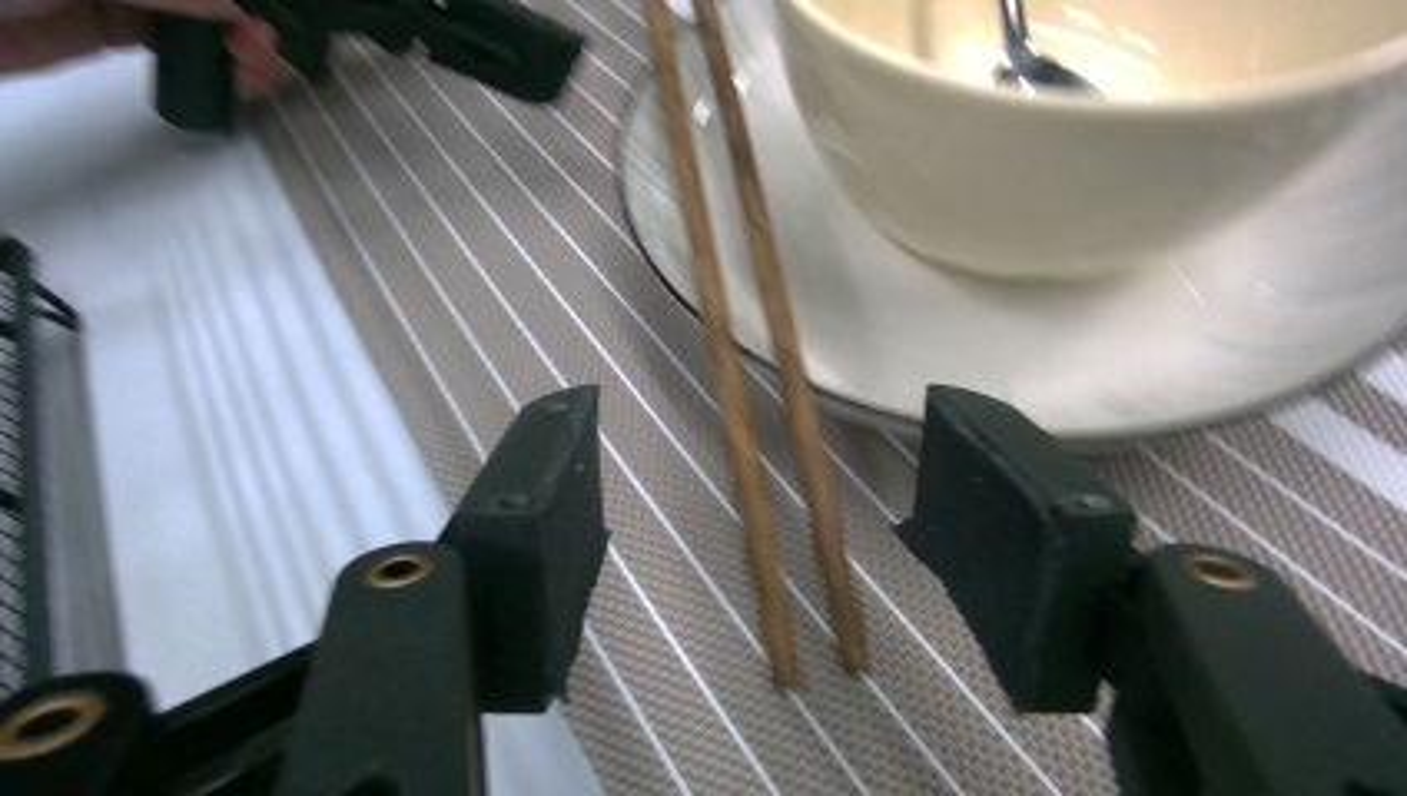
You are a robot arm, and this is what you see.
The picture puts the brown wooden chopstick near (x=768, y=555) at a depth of 0.148 m.
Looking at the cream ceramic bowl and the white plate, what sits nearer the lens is the cream ceramic bowl.
